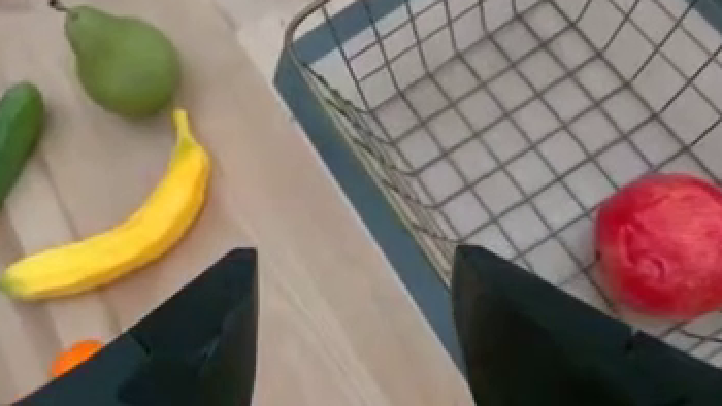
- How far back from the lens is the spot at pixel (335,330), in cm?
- 45.7 cm
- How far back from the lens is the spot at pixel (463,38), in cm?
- 49.4 cm
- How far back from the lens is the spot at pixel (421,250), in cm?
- 45.8 cm
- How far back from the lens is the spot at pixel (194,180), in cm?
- 47.2 cm
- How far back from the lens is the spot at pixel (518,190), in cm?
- 46.2 cm
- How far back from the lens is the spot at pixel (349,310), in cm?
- 45.9 cm
